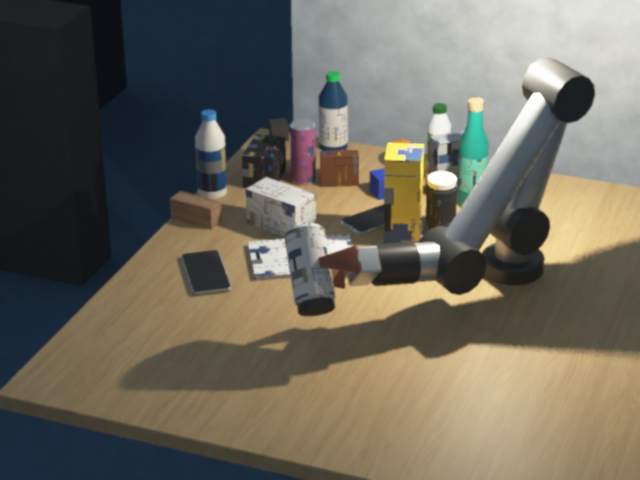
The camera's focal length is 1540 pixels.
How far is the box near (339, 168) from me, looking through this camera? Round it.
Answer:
324 cm.
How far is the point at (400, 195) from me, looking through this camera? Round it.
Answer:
298 cm.
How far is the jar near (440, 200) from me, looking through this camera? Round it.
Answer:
302 cm.
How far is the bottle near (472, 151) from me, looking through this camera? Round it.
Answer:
310 cm.
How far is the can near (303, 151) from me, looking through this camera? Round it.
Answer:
323 cm.
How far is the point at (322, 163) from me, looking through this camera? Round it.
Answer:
323 cm.
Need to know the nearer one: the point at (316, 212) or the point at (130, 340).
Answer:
The point at (130, 340).
